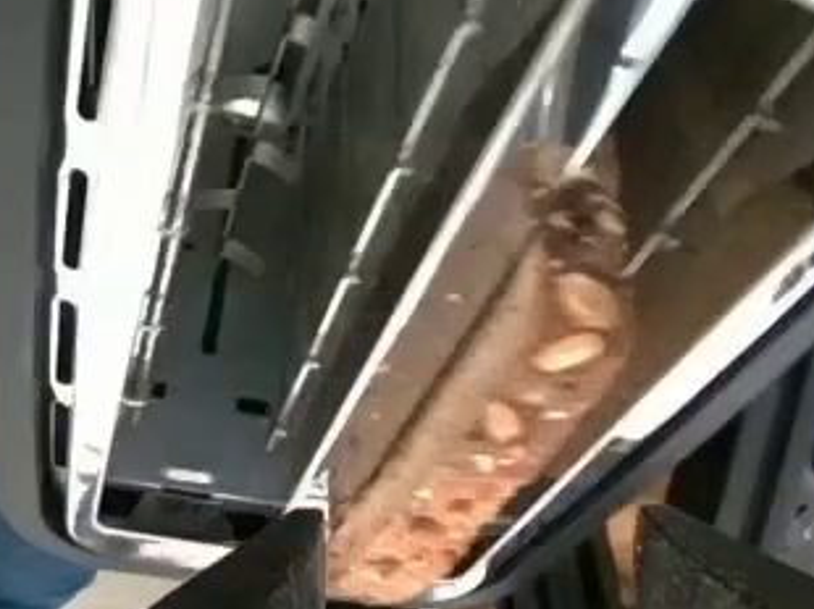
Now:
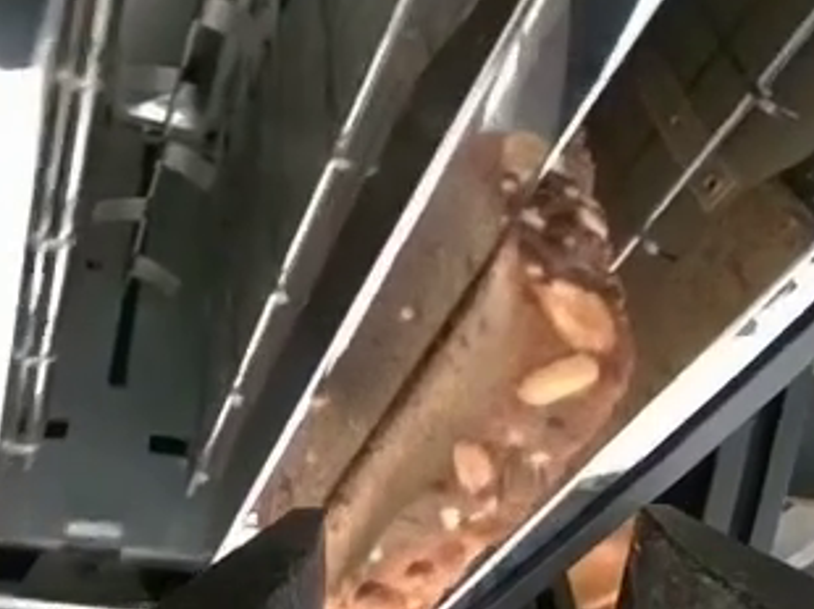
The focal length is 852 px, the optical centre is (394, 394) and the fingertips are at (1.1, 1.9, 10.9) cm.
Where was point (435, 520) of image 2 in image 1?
[471, 464]
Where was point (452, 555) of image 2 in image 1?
[489, 494]
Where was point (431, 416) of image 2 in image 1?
[473, 381]
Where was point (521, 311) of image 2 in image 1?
[541, 296]
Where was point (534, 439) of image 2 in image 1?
[551, 399]
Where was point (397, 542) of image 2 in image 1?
[442, 482]
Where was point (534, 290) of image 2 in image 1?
[553, 279]
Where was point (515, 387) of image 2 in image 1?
[532, 356]
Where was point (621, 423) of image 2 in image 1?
[640, 390]
